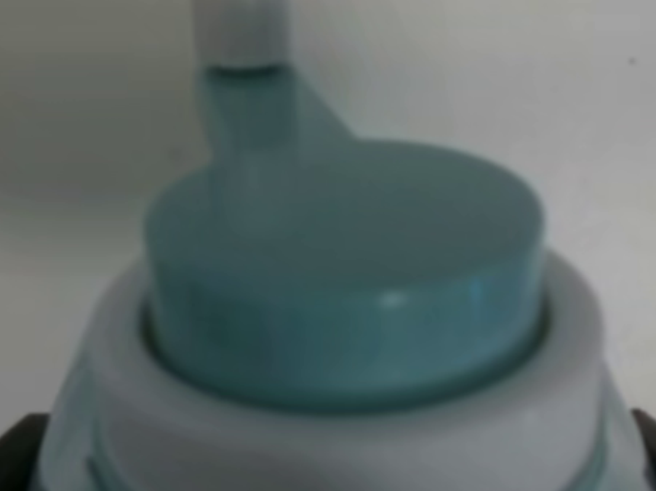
Could you estimate how far the spot at pixel [553, 114] is from the camera?
Somewhere near 20.2 centimeters.
Let me check the distance from the spot at pixel [626, 273] to the spot at pixel [553, 114].
4.3 centimeters
Find the distance between the spot at pixel [121, 87] and the camera.
It's roughly 19.6 centimeters from the lens.
Determine the distance from the spot at pixel [589, 170] to the spot at pixel [50, 98].
Close to 12.3 centimeters.
